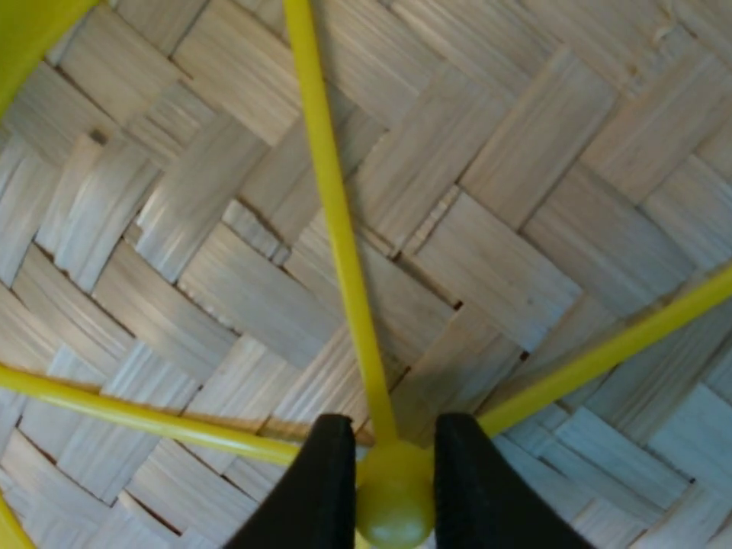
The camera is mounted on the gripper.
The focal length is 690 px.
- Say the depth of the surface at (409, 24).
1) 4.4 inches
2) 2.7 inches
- 1
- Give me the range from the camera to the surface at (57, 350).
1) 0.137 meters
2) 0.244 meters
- 1
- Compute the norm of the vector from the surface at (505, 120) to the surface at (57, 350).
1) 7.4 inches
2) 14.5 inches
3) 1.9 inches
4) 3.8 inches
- 4
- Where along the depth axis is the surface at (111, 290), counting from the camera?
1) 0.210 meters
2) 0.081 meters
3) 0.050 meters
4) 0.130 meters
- 4
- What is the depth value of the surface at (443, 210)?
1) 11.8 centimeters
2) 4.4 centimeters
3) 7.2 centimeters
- 1
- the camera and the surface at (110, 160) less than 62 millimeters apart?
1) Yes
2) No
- 2
